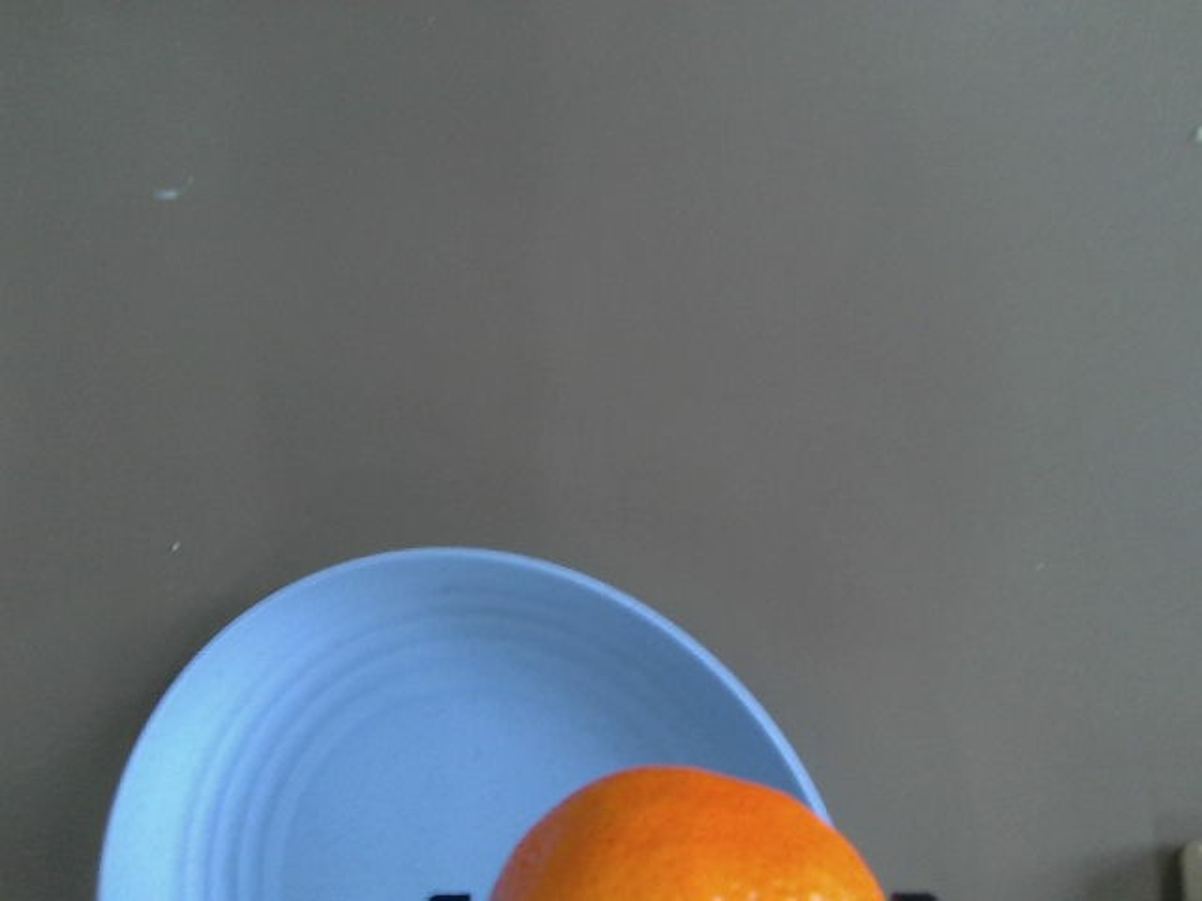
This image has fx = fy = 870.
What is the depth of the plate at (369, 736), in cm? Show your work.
Physical size ≈ 18.7 cm
Opposite edges: (147, 724), (774, 724)
Size in pixels = 774 - 147 = 627 px
Depth = focal length × physical size / size in pixels = 870 × 18.7 / 627 = 25.9 cm
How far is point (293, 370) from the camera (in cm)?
30.1
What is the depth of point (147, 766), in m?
0.267
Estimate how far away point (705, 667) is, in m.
0.245
